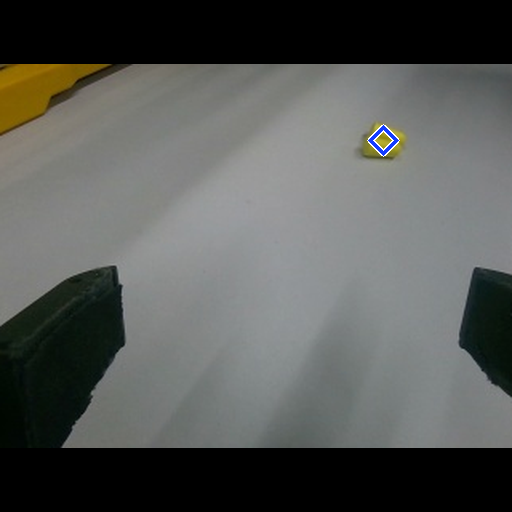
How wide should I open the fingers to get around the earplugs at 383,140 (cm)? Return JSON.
{"answer_cm": 2.4}
